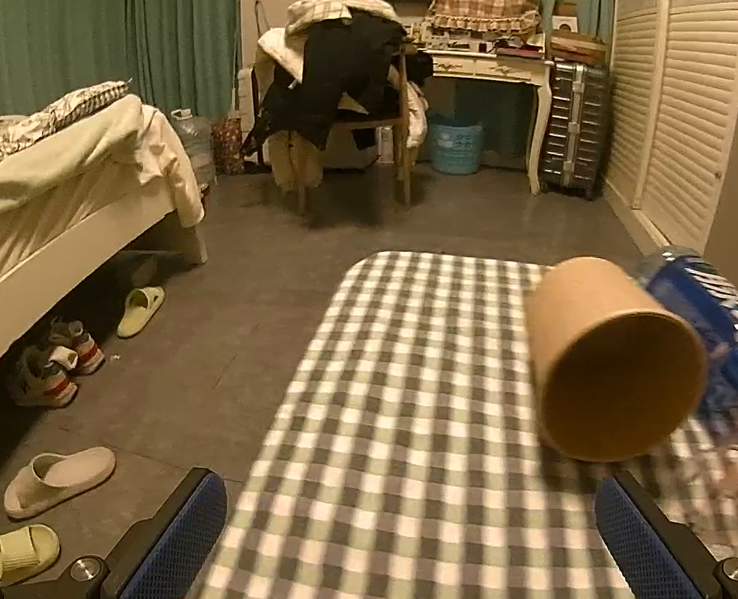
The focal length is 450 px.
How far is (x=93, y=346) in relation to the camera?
1.073 m

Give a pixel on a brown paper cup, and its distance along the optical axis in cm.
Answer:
(610,368), 24.2 cm

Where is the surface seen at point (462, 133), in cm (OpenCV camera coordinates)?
(49.4, -92.1, 233.9)

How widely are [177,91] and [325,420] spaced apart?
3483mm

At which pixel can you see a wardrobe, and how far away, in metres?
(682, 62), 1.239 metres

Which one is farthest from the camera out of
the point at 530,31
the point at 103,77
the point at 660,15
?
the point at 103,77

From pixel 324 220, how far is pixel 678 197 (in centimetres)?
142.8

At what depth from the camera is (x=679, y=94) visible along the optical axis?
1294 millimetres

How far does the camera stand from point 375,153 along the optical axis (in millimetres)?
2389

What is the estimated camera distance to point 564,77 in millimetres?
1894

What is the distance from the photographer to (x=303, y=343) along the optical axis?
117.9 centimetres

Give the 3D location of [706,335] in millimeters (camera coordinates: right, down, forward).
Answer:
(200, 17, 214)

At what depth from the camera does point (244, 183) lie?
95.92 inches

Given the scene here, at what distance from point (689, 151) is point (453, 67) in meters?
1.219

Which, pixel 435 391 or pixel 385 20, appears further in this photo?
pixel 385 20

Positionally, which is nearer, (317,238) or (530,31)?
(317,238)

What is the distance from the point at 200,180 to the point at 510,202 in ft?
5.582

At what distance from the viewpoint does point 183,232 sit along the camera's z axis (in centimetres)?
152.4

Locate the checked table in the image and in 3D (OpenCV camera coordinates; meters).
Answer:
(412,503), at (0.018, 0.092, 0.188)

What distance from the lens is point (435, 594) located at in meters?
0.149
